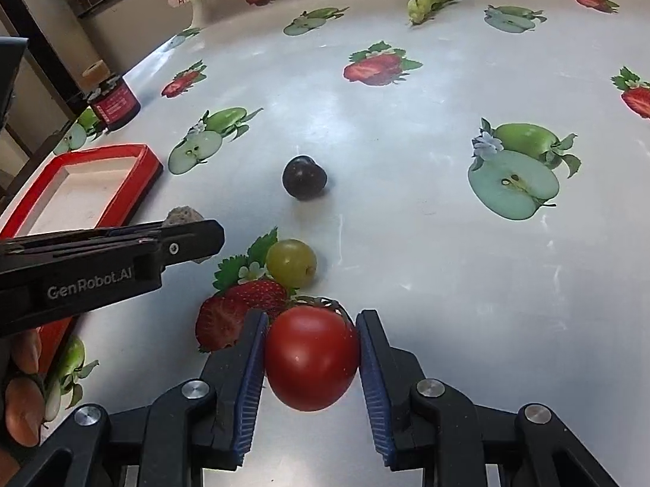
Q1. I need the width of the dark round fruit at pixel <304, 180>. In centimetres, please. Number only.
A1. 2.7

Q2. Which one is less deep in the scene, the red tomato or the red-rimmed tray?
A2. red tomato

